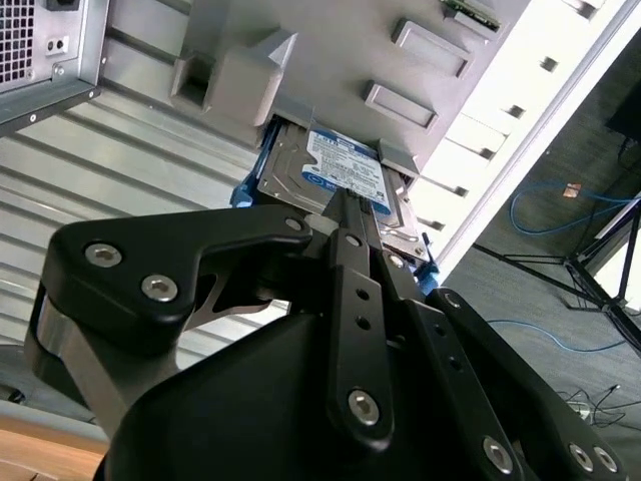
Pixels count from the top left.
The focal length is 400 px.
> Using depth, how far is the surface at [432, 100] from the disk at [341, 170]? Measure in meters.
0.112 m.
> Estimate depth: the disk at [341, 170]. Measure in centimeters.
25.8 cm.
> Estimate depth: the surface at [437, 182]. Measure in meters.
0.358 m.
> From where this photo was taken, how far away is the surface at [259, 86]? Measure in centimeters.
18.0 cm.
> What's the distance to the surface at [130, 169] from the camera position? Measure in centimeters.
36.1 cm.
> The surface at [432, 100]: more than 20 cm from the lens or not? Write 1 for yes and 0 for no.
1
